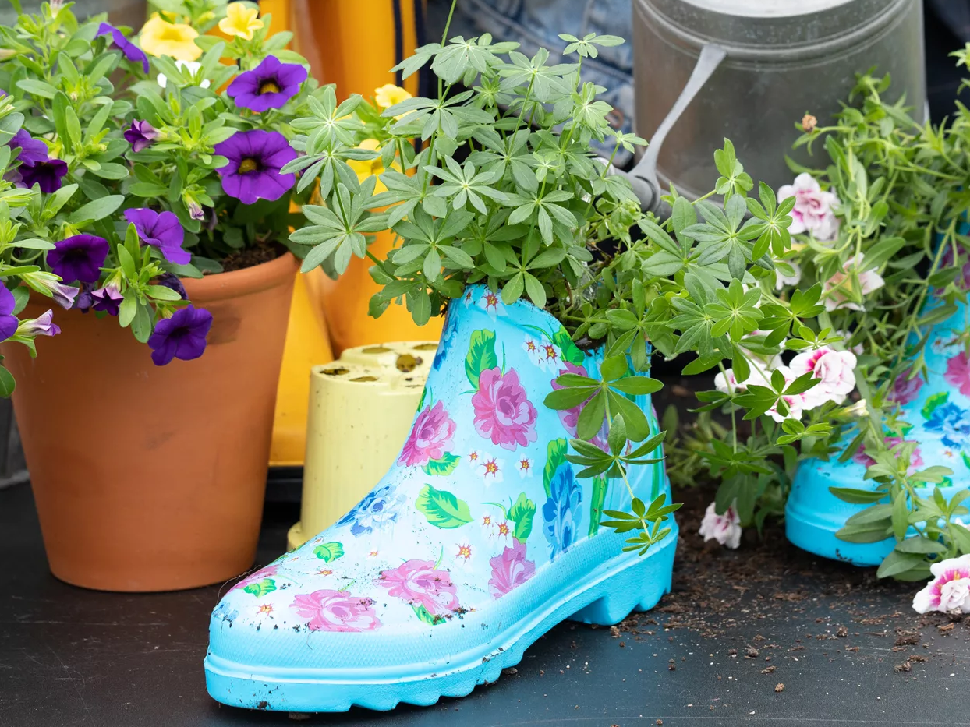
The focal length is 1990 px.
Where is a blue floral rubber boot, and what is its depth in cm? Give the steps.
Location: (447, 543)
Edge pixels: (266, 708), (646, 398)
Size in pixels = √((646 − 266)² + (708 − 398)²) = 490 px
True size ≈ 22.7 cm
Depth = focal length × true size ÷ size in pixels = 1990 × 22.7 ÷ 490 = 92.2 cm
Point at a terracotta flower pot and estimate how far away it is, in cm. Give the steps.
Location: (154, 439)
Edge pixels: (73, 584), (279, 257)
Size in pixels = √((279 − 73)² + (584 − 257)²) = 386 px
True size ≈ 19.5 cm
Depth = focal length × true size ÷ size in pixels = 1990 × 19.5 ÷ 386 = 100.5 cm
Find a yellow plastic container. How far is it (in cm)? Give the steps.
Location: (356, 426)
Edge pixels: (294, 548), (401, 341)
Size in pixels = √((401 − 294)² + (548 − 341)²) = 233 px
True size ≈ 12.2 cm
Depth = focal length × true size ÷ size in pixels = 1990 × 12.2 ÷ 233 = 104.2 cm
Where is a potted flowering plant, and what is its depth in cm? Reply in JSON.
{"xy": [149, 278], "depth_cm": 93.8}
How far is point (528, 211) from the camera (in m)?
0.905
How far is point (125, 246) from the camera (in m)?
0.930
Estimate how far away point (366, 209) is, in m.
0.935
